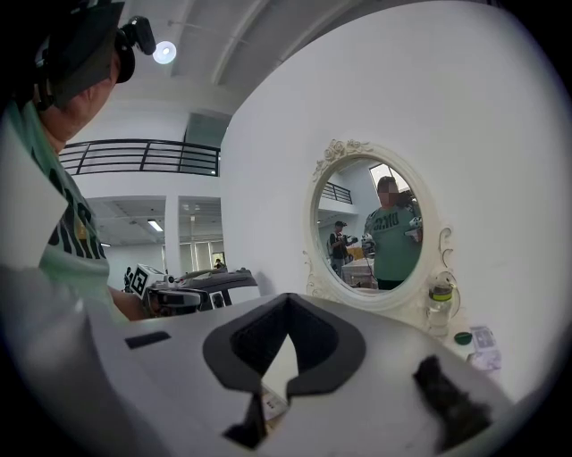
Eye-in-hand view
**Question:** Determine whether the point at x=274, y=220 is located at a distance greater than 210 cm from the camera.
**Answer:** nope

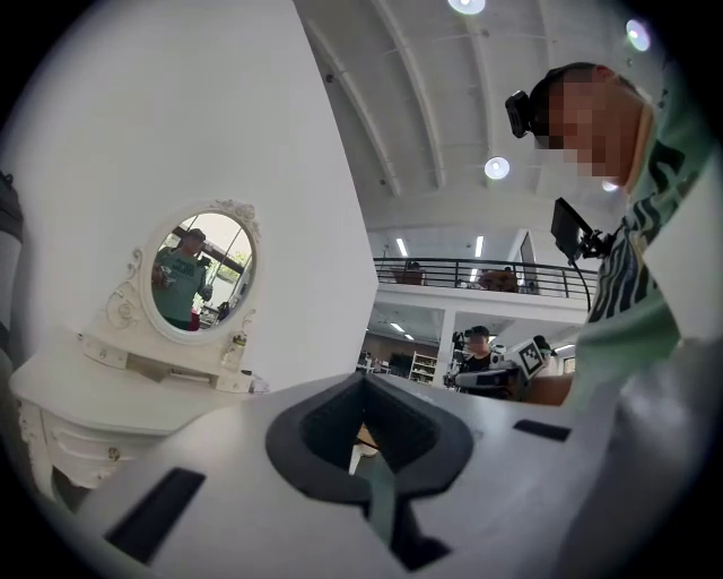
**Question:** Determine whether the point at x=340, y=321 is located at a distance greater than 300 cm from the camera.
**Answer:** nope

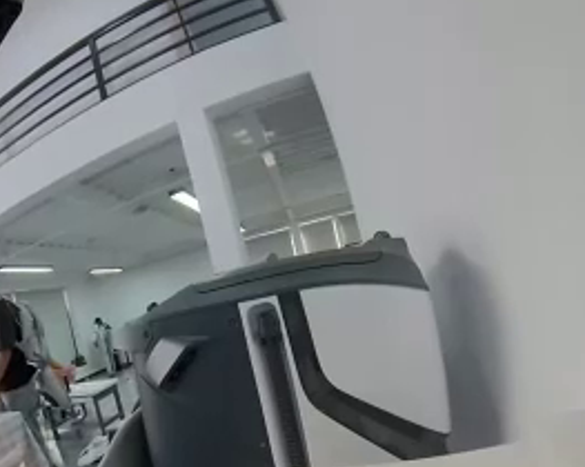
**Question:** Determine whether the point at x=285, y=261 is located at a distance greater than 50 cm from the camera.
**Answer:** yep

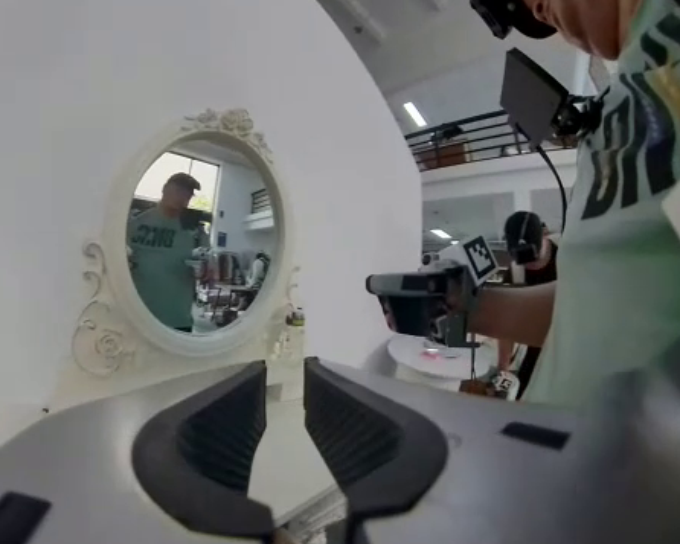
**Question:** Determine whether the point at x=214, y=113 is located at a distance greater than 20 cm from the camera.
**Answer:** yep

